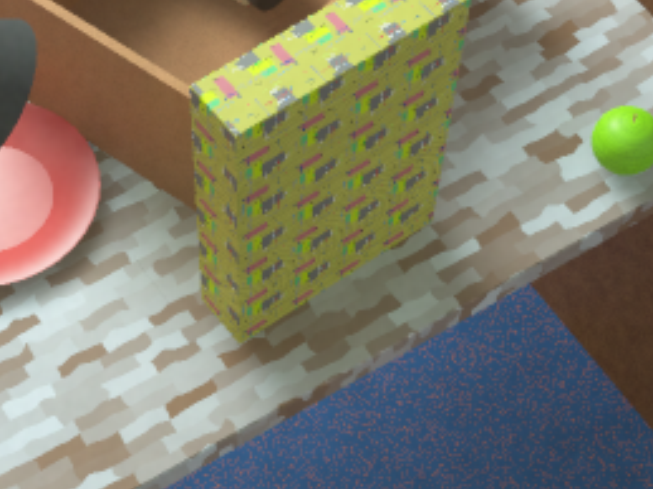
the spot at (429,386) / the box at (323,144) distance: 3.7 ft.
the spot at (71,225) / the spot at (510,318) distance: 3.5 ft.
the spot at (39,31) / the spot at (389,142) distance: 1.1 ft.
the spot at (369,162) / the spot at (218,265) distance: 0.5 ft.
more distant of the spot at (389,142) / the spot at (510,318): The spot at (510,318).
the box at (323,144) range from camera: 4.0 ft.
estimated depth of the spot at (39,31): 4.6 ft.
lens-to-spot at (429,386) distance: 7.5 ft.
